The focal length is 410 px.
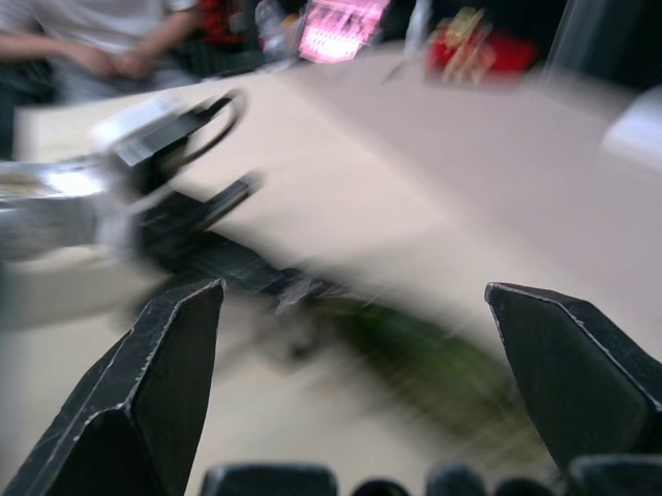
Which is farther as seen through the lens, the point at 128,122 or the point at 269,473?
the point at 128,122

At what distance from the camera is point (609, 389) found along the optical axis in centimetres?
6.3

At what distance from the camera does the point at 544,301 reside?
0.269ft

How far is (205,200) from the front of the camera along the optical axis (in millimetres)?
255

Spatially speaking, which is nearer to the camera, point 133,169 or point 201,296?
point 201,296

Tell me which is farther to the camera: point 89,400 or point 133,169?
point 133,169

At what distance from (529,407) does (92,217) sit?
0.871 feet

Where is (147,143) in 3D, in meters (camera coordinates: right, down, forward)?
(-0.096, -0.056, 0.218)

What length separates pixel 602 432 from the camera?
0.06 meters

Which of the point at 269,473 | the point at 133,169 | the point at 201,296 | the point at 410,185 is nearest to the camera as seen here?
the point at 269,473

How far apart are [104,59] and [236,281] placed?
1066mm

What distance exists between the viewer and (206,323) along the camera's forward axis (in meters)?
0.09

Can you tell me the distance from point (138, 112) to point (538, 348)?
0.23m

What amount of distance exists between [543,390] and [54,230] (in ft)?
0.96

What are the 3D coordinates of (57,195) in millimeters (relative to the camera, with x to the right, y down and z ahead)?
(-168, -32, 252)

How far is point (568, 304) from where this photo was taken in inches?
3.07

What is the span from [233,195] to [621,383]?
0.23m

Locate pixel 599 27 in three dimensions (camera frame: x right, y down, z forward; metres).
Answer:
(0.559, -0.450, 0.822)

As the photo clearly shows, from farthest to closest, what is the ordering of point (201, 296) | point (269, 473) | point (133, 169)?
1. point (133, 169)
2. point (201, 296)
3. point (269, 473)

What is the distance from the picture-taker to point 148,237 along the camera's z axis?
24.8 cm

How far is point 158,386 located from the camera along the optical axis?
0.06 metres

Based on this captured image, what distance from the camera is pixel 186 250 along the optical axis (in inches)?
10.01
